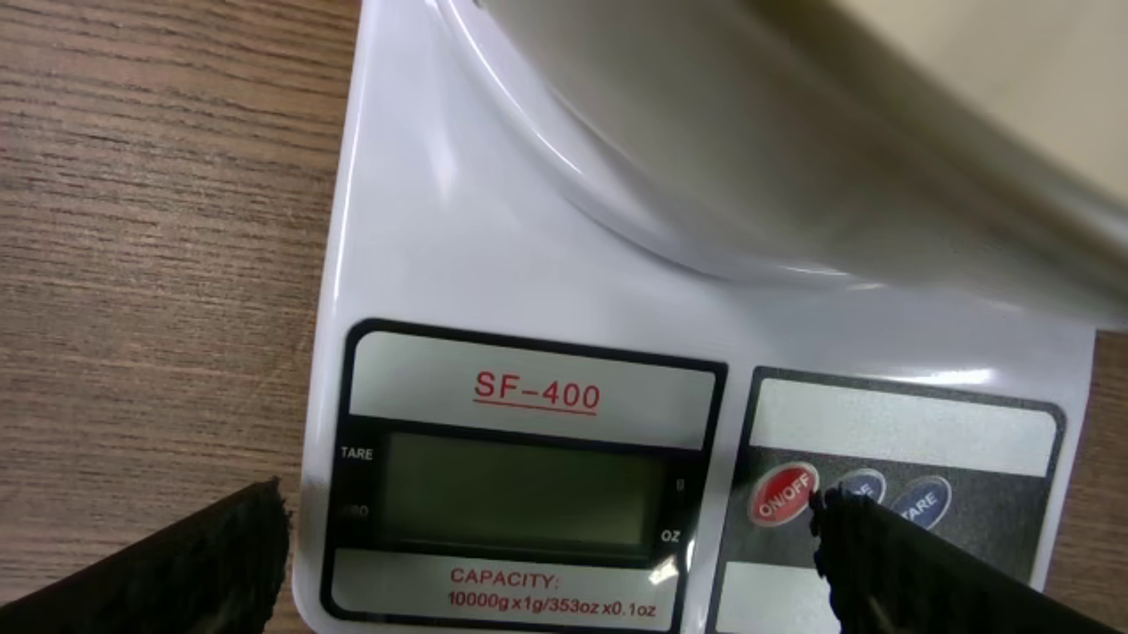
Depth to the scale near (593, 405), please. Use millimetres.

103

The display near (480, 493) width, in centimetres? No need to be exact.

2

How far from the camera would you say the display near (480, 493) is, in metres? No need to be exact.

0.10

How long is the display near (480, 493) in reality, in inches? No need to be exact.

2

